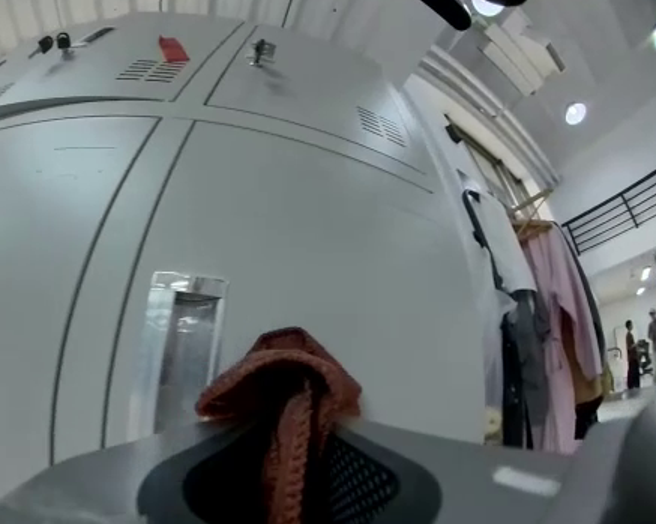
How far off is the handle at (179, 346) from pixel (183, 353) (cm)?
0.5 centimetres.
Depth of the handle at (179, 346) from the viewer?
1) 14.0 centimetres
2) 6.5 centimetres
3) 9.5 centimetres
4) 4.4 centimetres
3
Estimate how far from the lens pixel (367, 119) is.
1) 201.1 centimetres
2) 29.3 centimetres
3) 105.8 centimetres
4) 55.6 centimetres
2
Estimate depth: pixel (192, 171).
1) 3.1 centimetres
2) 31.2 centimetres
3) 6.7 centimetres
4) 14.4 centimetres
4
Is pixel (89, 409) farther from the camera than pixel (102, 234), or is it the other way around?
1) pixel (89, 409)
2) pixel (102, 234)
2
